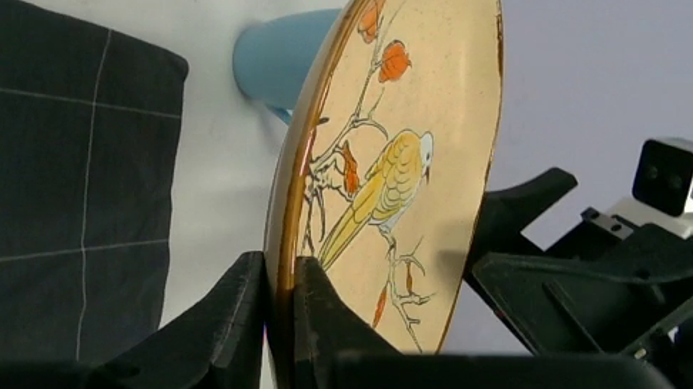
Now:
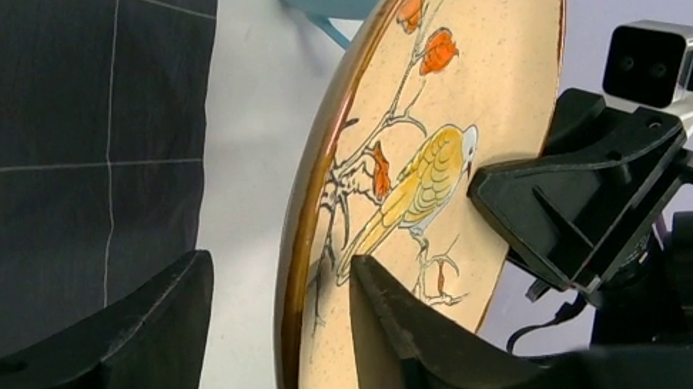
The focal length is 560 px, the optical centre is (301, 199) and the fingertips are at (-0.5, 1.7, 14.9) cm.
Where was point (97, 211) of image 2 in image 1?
[72, 291]
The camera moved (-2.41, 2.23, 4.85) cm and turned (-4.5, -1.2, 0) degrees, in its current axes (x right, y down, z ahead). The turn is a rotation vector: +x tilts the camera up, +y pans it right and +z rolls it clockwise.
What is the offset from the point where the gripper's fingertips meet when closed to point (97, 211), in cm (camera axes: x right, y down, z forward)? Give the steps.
Match in image 1: (72, 291)
Lens distortion: small
Without the rotation = (72, 291) rotated by (4.5, 1.2, 0) degrees = (88, 246)
Disparity in y = 246 - 211 = 35 px
Pixels from centre = 246 - 199 = 47 px
Depth = (focal length * move down - pixels from centre * move ahead) / disparity = (560 * 2.23 - 47 * 4.85) / 35 = (1248.8 - 227.95) / 35 = 1020.85 / 35 = 29.2 cm
Right of the camera = (x - centre x) * depth / focal length = (97 - 301) * 29.2 / 560 = -10.6 cm
Down from the camera = (y - centre y) * depth / focal length = (211 - 199) * 29.2 / 560 = 0.6 cm
From the fingertips = (right, down, depth) - fingertips = (-10.6, 0.6, 29.2) - (-0.5, 1.7, 14.9) = (-10.1, -1.1, 14.3) cm
Between the fingers? no
